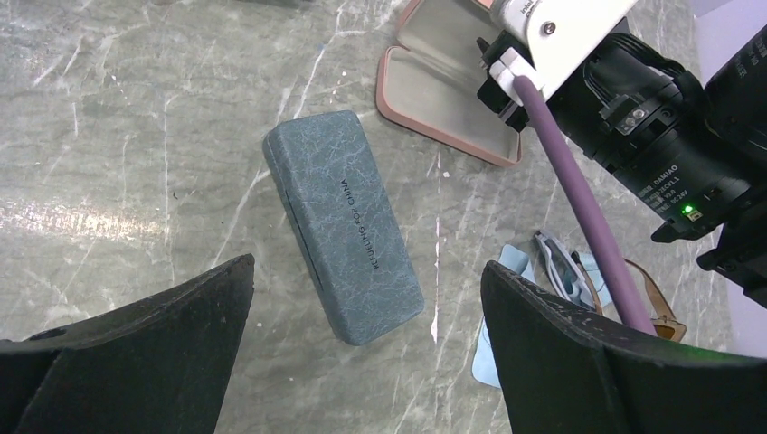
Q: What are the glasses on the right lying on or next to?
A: The glasses are lying on or next to light blue cloths.
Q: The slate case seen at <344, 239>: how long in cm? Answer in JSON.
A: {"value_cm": 15.8}
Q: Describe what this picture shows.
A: A wrist camera view shows a gripper's dark fingers over a grey marbled surface with a closed case, an open case, some glasses and part of a robot arm holding a purple rod.
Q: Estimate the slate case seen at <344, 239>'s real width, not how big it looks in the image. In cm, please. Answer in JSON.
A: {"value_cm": 7.1}
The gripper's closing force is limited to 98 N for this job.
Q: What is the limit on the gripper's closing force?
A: The closing force is limited to 98 N.
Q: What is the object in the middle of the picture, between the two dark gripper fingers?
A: a dark grey case
